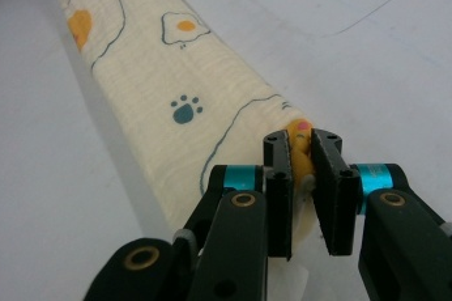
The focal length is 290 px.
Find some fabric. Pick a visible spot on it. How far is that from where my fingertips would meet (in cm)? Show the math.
Where the fingertips would meet: at (292, 160), depth ≈ 11.2 cm
Fabric: at (197, 109), depth ≈ 12.4 cm
Ahead = object depth − fingertip depth = 12.4 − 11.2 = 1.2 cm
Right of the fingertips ≈ -4.0 cm
Down from the fingertips ≈ -2.2 cm
Straight-line distance = √(ahead² + right² + down²) = √(1.2² + (-4.0)² + (-2.2)²) = 4.7 cm
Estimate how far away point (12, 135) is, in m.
0.182
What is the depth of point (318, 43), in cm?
17.0
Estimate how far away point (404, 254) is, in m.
0.052
